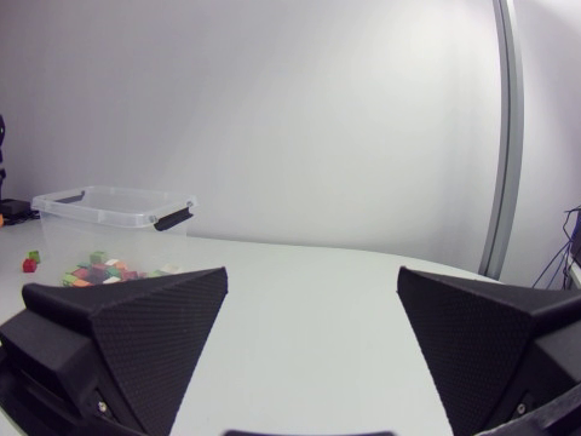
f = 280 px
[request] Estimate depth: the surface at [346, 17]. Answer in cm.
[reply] 66.9 cm
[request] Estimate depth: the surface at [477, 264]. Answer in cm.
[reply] 84.9 cm
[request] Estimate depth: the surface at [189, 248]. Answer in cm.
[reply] 70.7 cm
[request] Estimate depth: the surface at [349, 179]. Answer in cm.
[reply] 78.7 cm
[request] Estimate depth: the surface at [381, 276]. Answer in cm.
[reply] 61.0 cm
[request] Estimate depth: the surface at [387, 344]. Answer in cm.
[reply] 36.0 cm
